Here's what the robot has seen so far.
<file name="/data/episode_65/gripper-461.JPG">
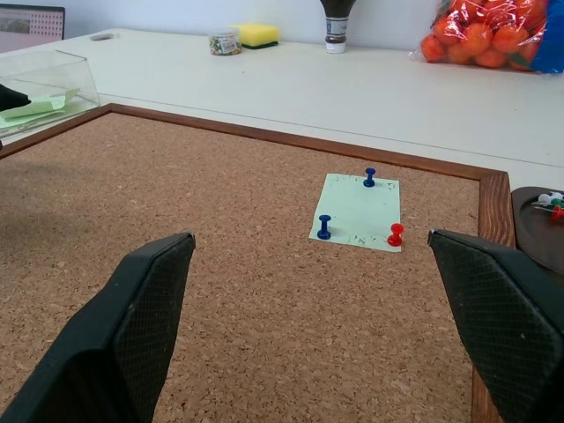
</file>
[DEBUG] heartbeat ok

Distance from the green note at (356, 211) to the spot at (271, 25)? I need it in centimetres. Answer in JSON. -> {"estimate_cm": 63.3}
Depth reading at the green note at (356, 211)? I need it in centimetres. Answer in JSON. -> {"estimate_cm": 21.7}
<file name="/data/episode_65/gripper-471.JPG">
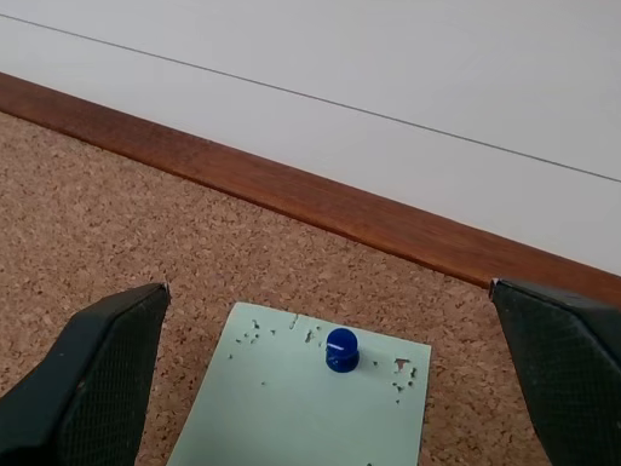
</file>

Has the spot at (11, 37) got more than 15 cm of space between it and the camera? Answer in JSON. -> {"estimate": true}
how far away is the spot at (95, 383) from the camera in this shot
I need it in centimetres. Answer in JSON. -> {"estimate_cm": 6.2}
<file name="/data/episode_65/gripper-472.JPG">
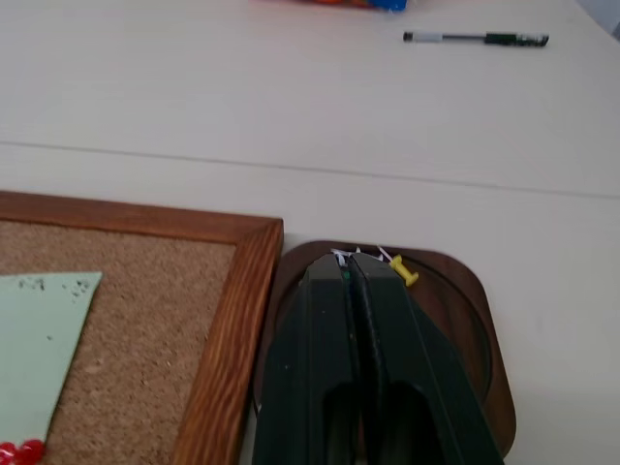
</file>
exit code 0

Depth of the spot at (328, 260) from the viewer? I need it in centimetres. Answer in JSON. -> {"estimate_cm": 8.9}
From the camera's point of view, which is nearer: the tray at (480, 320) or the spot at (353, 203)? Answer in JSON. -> {"estimate": "tray at (480, 320)"}
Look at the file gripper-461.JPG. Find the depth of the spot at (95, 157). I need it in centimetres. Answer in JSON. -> {"estimate_cm": 28.7}
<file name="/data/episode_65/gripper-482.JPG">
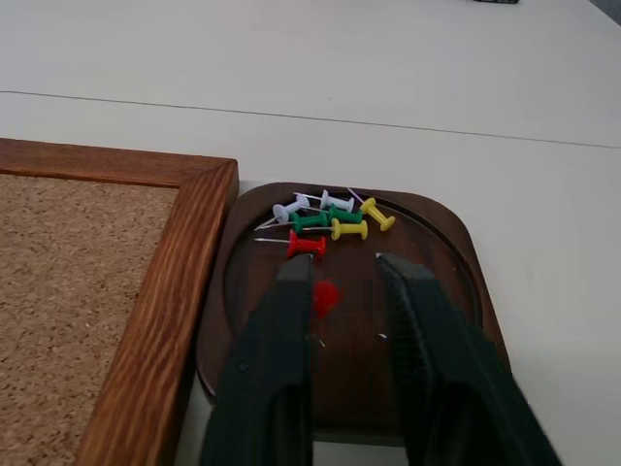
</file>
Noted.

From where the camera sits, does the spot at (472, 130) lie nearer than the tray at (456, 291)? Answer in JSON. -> {"estimate": false}
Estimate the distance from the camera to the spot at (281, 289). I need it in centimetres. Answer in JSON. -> {"estimate_cm": 7.8}
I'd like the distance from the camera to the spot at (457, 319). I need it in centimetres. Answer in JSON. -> {"estimate_cm": 6.8}
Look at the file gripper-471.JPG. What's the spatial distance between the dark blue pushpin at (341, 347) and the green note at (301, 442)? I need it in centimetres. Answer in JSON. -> {"estimate_cm": 2.2}
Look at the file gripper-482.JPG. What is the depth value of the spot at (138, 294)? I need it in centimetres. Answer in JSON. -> {"estimate_cm": 11.4}
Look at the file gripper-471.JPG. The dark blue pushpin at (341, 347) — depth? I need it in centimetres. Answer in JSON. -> {"estimate_cm": 10.9}
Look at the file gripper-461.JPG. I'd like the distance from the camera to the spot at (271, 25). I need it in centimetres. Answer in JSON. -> {"estimate_cm": 71.5}
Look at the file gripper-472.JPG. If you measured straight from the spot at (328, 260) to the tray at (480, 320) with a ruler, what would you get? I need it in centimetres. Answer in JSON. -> {"estimate_cm": 9.6}
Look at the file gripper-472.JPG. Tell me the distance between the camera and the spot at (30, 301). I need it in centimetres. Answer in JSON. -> {"estimate_cm": 15.2}
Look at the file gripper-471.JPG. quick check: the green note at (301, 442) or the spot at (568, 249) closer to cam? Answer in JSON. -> {"estimate": "green note at (301, 442)"}
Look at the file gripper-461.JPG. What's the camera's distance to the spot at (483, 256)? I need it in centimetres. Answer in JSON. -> {"estimate_cm": 7.6}
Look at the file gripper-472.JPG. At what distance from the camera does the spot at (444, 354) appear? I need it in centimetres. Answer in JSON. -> {"estimate_cm": 6.3}
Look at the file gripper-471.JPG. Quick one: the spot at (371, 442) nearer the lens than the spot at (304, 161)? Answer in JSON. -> {"estimate": true}
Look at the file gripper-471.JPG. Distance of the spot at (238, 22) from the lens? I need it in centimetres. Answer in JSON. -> {"estimate_cm": 24.3}
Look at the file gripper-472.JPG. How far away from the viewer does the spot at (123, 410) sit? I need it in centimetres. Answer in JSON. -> {"estimate_cm": 12.6}
